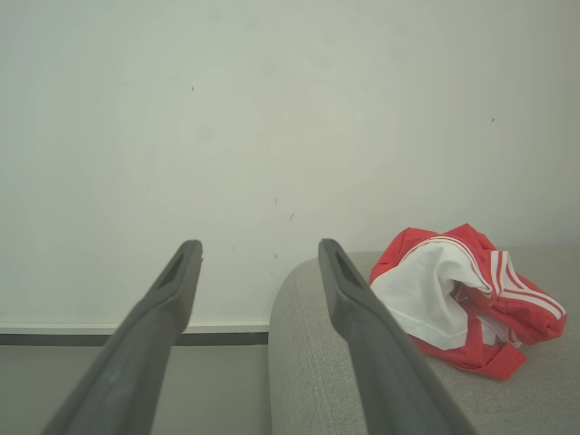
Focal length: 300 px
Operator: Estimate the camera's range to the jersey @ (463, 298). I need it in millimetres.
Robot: It's roughly 269 millimetres from the lens.
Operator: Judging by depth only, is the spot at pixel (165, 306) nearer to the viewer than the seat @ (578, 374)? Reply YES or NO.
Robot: YES
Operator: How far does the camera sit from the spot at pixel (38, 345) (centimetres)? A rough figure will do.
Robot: Approximately 66 centimetres.
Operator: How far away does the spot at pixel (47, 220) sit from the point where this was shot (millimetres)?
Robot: Roughly 562 millimetres from the viewpoint.
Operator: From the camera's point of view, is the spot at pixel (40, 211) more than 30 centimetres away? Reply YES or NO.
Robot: YES
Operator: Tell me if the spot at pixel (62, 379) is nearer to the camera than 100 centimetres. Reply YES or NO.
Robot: YES
